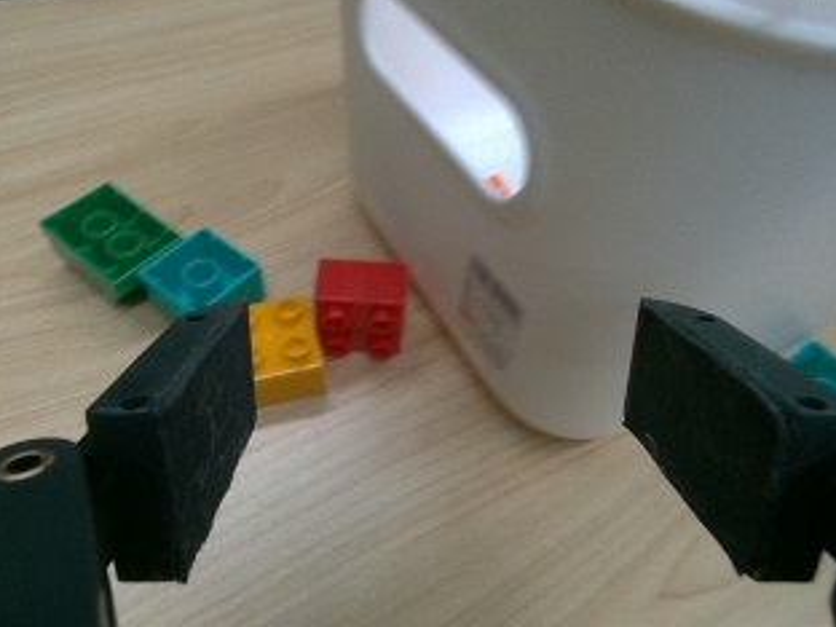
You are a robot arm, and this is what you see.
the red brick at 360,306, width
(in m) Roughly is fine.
0.03m.
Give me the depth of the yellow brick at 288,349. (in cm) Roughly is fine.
19cm.
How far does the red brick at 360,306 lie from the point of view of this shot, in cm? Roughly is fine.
20cm.
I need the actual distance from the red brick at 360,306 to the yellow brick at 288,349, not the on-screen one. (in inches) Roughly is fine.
1in.
